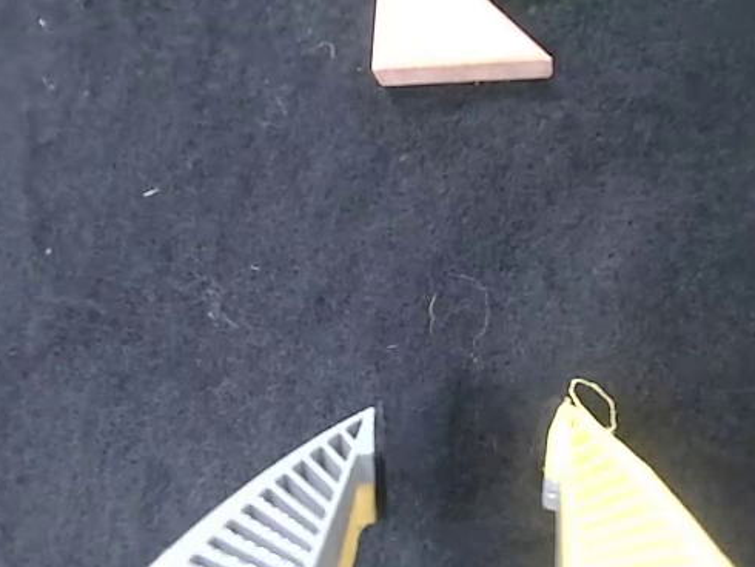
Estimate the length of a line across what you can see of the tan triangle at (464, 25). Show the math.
Actual span ≈ 3.0 cm
Opposite edges: (373, 25), (516, 25)
Apparent span = 516 - 373 = 143 px
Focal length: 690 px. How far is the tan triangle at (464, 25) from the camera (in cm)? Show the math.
Distance from the camera = focal length · actual span / apparent span = 690 · 3.0 / 143 = 14.5 cm
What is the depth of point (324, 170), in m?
0.155
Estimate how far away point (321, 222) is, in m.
0.155
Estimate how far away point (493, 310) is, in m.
0.144
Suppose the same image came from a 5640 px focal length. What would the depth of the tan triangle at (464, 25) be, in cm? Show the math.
Distance from the camera = focal length · actual span / apparent span = 5640 · 3.0 / 143 = 118.3 cm
